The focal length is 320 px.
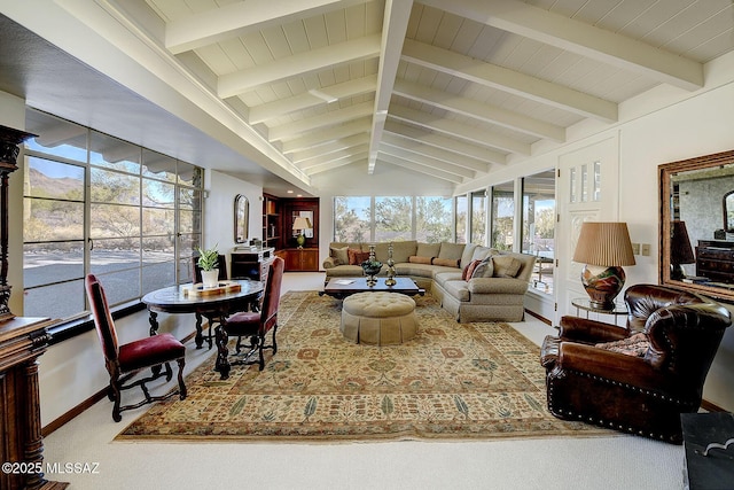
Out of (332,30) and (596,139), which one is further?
(596,139)

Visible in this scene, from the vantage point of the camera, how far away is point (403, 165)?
8.77 metres

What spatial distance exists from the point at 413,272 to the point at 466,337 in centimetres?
285

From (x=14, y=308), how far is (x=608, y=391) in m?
3.87

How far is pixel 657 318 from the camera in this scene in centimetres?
194

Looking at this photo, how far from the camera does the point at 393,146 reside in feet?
22.9

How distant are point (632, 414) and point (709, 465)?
93cm

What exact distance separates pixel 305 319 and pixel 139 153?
2.83 meters

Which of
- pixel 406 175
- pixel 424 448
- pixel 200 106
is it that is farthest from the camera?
pixel 406 175

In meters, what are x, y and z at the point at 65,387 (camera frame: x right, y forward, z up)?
(-2.12, 2.26, -1.00)

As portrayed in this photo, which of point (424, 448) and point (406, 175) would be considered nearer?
point (424, 448)

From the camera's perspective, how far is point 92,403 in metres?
2.46

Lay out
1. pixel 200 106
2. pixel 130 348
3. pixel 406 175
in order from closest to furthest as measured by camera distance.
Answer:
pixel 130 348 → pixel 200 106 → pixel 406 175

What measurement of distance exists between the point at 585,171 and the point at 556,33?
2056 mm

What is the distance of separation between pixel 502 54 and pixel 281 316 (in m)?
4.20

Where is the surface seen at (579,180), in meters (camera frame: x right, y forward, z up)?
(2.55, 3.84, 0.77)

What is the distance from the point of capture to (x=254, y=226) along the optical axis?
667 centimetres

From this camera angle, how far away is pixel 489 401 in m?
2.49

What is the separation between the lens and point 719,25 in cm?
202

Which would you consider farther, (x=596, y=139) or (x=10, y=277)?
(x=596, y=139)

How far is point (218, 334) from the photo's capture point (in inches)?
112

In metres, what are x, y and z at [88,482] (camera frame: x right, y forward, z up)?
(-1.50, 1.72, -1.28)

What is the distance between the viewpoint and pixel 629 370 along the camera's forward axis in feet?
6.74
